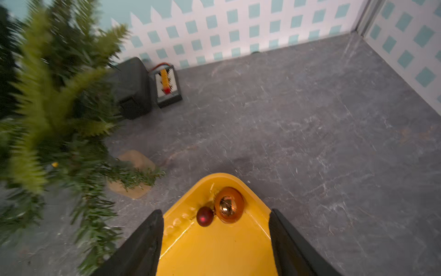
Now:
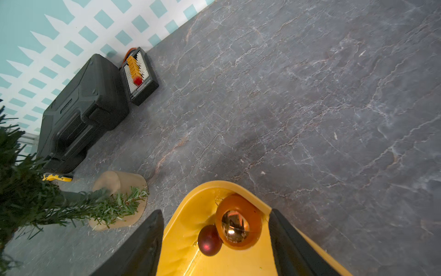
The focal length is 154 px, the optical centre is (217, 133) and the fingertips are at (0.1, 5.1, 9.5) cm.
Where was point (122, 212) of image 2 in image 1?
[144, 181]
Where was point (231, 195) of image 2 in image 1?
[228, 187]
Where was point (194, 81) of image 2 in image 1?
[212, 106]
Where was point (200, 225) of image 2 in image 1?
[199, 205]
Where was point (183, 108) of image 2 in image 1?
[199, 123]
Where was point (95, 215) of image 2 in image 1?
[119, 179]
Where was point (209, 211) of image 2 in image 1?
[208, 197]
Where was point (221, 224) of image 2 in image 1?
[219, 203]
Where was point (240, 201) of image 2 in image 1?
[234, 192]
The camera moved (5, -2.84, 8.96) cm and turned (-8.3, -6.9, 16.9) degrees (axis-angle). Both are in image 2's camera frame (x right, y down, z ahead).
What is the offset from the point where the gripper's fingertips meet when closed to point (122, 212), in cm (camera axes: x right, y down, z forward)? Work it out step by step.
Match in image 1: (144, 181)
Lens distortion: small
Corrected for the turn = (144, 181) rotated by (8.3, 6.9, -16.9) degrees = (180, 171)
Parallax in x = 180 − 122 = 58 px
Pixels from centre = 180 − 217 = -37 px
Depth = (focal length × move right − pixels from centre × move ahead) ÷ parallax = (154 × 5 − (-37) × 8.96) ÷ 58 = (770 − (-331.52)) ÷ 58 = 1101.52 ÷ 58 = 19.0 cm
Right of the camera ≈ -11.7 cm
Down from the camera ≈ 9.1 cm
From the fingertips = (right, down, depth) − fingertips = (-11.7, 9.1, 19.0) − (0.1, 5.1, 9.5) = (-11.8, 4.0, 9.5) cm
Between the fingers? no
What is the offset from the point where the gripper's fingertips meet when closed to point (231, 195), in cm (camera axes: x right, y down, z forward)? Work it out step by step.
Match in image 1: (228, 187)
Lens distortion: small
Corrected for the turn = (228, 187) rotated by (8.3, 6.9, -16.9) degrees = (258, 156)
Parallax in y = 156 − 195 = -39 px
Pixels from centre = 156 − 133 = 23 px
Depth = (focal length × move down − pixels from centre × move ahead) ÷ parallax = (154 × (-2.84) − 23 × 8.96) ÷ (-39) = (-437.36 − 206.08) ÷ (-39) = -643.44 ÷ (-39) = 16.5 cm
Right of the camera ≈ 1.6 cm
Down from the camera ≈ 6.2 cm
From the fingertips = (right, down, depth) − fingertips = (1.6, 6.2, 16.5) − (0.1, 5.1, 9.5) = (1.5, 1.1, 7.0) cm
Between the fingers? no
